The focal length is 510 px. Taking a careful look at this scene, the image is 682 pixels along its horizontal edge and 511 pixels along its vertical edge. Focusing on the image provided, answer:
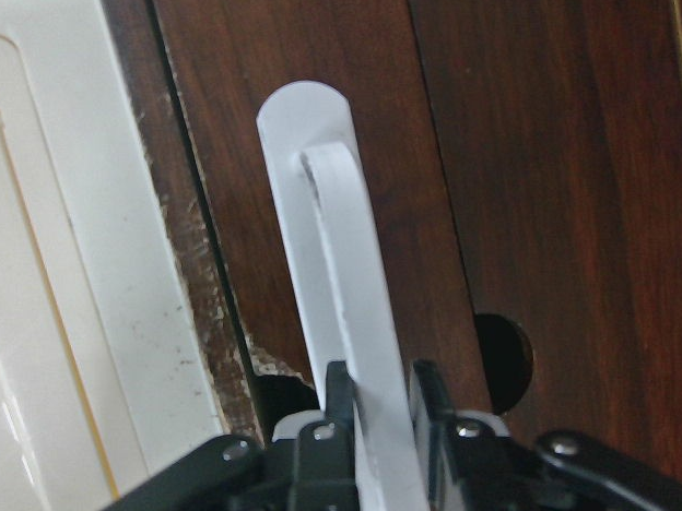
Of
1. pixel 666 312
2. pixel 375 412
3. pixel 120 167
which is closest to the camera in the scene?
pixel 375 412

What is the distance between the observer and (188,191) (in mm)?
161

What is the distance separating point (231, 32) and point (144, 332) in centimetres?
10.0

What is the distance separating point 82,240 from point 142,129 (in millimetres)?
40

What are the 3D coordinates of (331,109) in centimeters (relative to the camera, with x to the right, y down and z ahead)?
(-0.3, -4.6, 16.0)

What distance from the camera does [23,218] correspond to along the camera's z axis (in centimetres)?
15.9

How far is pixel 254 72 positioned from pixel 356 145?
0.130 feet

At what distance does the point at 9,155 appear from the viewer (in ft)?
0.516

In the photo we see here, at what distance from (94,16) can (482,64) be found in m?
0.125

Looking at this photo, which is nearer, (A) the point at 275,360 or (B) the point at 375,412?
(B) the point at 375,412

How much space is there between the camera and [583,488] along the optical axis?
0.097 m

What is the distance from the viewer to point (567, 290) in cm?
18.5

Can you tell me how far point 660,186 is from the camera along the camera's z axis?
7.35 inches

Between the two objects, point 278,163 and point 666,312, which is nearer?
point 278,163

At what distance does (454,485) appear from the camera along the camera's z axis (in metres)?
0.095

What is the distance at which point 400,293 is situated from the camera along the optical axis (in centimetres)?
17.5

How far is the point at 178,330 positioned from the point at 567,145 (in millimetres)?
148

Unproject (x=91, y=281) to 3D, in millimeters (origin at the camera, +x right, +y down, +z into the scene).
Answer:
(-79, 8, 163)

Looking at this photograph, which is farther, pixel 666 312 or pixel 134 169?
pixel 666 312

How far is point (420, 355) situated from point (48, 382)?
0.122 meters

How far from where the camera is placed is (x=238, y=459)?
0.101m

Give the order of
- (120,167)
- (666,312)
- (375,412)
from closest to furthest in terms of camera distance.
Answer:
(375,412) < (120,167) < (666,312)

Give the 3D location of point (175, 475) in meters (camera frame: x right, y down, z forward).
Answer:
(-0.031, 0.041, 0.096)
